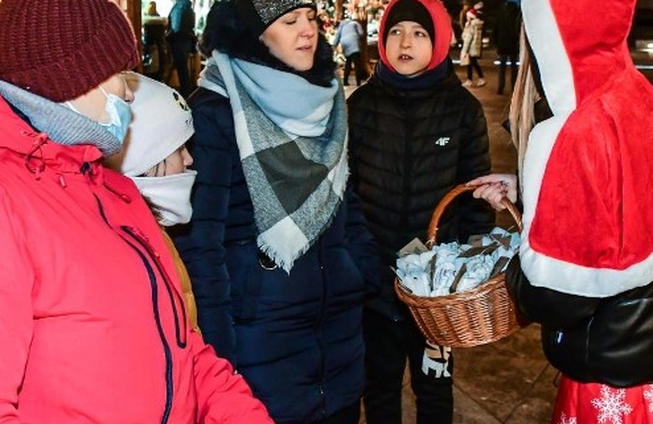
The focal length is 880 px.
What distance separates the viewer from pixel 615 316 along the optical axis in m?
2.18

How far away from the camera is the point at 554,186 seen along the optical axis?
2065mm

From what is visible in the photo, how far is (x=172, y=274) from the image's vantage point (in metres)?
1.80

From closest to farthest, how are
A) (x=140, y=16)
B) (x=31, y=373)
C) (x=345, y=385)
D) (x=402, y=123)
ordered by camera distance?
(x=31, y=373) < (x=345, y=385) < (x=402, y=123) < (x=140, y=16)

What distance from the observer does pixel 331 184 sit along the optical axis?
2838mm

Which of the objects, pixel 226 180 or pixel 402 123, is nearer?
pixel 226 180

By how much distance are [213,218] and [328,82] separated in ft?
2.03

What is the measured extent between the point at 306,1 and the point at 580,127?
1104mm

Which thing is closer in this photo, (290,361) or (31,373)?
(31,373)

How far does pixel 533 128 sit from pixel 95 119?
107cm

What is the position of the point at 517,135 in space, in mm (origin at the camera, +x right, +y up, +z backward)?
(534, 214, -2428)

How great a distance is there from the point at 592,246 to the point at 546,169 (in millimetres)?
211

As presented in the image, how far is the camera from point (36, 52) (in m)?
1.61

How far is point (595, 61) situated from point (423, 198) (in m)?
1.40

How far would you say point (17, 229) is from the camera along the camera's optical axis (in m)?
1.48

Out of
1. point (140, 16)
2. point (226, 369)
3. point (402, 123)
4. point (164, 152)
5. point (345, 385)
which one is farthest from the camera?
point (140, 16)

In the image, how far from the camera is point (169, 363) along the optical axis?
66.8 inches

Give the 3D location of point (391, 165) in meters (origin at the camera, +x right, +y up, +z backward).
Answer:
(0.26, 0.18, -3.43)

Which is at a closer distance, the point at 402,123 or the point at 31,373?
the point at 31,373

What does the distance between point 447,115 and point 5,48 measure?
6.99ft

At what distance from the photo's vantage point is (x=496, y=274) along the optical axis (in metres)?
2.69

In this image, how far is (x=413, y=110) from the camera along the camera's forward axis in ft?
11.3

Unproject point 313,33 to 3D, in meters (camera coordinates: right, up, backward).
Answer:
(-0.04, 0.58, -2.84)
